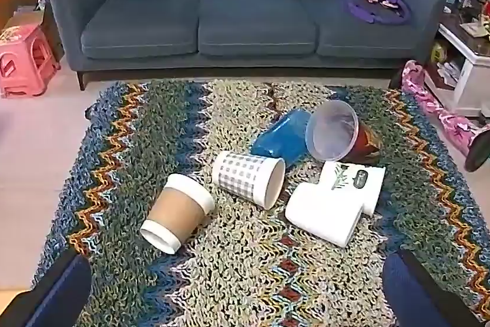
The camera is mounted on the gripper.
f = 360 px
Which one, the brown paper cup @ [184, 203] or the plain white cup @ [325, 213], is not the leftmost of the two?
the plain white cup

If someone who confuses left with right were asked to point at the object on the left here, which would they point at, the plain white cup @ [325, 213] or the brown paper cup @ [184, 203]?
the plain white cup

